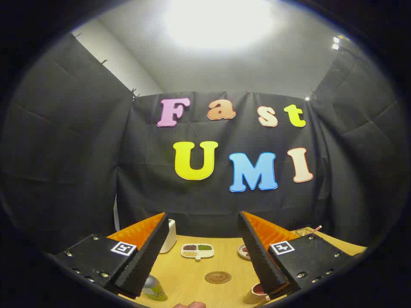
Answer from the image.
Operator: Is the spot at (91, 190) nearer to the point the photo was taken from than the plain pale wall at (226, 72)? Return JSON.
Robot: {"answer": true}
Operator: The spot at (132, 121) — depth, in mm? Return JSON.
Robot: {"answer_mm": 1066}
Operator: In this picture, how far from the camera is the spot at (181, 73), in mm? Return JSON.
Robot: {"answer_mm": 1983}
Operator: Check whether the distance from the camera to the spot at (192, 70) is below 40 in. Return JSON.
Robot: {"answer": false}
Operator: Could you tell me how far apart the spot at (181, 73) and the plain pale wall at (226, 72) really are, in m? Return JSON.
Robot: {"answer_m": 0.737}
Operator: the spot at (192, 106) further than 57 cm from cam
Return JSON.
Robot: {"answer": true}
